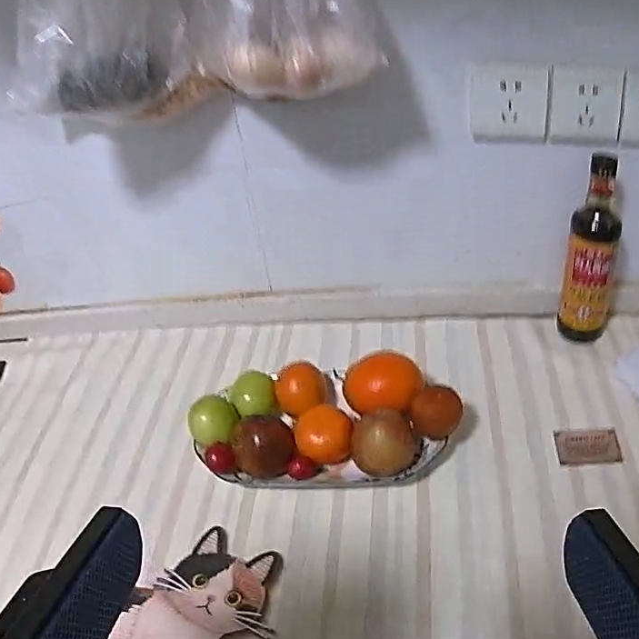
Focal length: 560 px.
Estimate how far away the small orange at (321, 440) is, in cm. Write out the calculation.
Real size ≈ 6.1 cm
Edges: (319, 463), (326, 403)
Size in pixels = √((326 - 319)² + (463 - 403)²) = 60 px
Distance = focal length × real size / size in pixels = 560 × 6.1 / 60 = 56.9 cm
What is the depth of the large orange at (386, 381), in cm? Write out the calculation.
Real size ≈ 8.3 cm
Edges: (343, 385), (423, 378)
Size in pixels = √((423 - 343)² + (385 - 378)²) = 80 px
Distance = focal length × real size / size in pixels = 560 × 8.3 / 80 = 58.1 cm
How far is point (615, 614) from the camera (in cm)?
8.8
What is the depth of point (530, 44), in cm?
50.9
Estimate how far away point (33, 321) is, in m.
0.800
